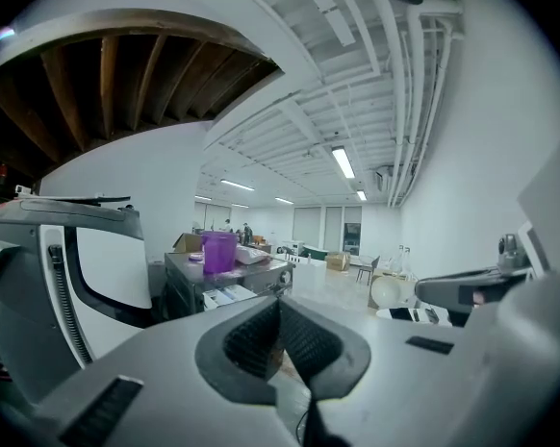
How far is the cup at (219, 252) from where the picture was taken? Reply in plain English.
I'd say 0.55m.

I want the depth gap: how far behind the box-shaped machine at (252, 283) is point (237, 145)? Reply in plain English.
1.97m farther.

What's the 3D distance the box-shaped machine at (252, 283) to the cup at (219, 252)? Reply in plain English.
Looks like 0.19m.

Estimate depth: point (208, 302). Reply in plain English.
0.42m or so.

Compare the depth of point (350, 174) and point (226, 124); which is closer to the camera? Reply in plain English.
Point (226, 124), by the look of it.

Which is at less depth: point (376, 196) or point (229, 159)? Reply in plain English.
Point (229, 159) is nearer the lens.

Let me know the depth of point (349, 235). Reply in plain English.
About 5.05m.

